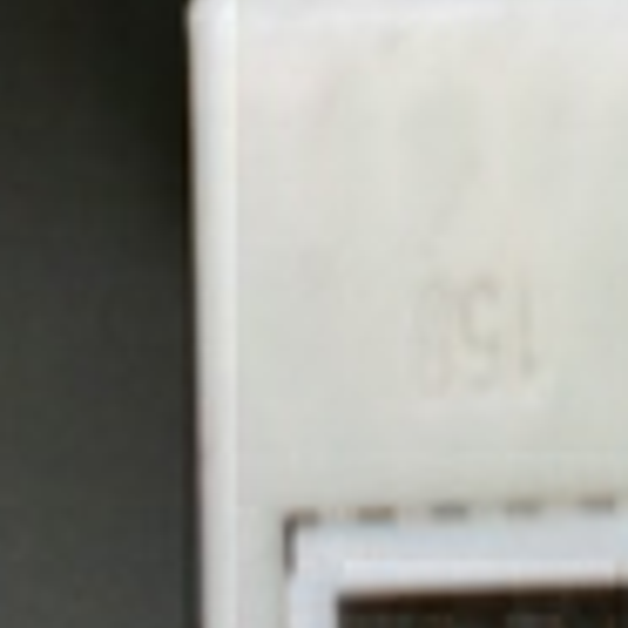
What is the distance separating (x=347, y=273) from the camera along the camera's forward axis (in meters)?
0.07

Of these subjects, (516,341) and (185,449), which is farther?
(185,449)

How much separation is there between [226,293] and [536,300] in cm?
1.9

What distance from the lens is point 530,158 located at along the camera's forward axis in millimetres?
64

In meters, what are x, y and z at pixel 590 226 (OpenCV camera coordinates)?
(0.017, -0.003, 0.065)

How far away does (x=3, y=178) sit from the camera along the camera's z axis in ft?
0.36

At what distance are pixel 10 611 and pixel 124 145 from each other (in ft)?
0.10

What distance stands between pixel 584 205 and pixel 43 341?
66 mm

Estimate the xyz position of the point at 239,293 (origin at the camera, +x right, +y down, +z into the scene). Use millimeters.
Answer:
(-5, -1, 67)

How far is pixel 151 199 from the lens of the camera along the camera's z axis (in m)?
0.11

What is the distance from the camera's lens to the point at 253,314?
6.7 cm

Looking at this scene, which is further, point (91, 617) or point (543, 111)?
point (91, 617)

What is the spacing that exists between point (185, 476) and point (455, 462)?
0.06m

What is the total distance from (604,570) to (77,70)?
6.4cm

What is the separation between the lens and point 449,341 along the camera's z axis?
66mm

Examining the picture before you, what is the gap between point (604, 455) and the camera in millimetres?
66

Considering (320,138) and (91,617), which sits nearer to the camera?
(320,138)

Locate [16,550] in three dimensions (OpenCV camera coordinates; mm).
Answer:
(-31, 14, 117)

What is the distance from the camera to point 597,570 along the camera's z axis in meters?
0.07

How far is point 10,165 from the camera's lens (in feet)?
0.36
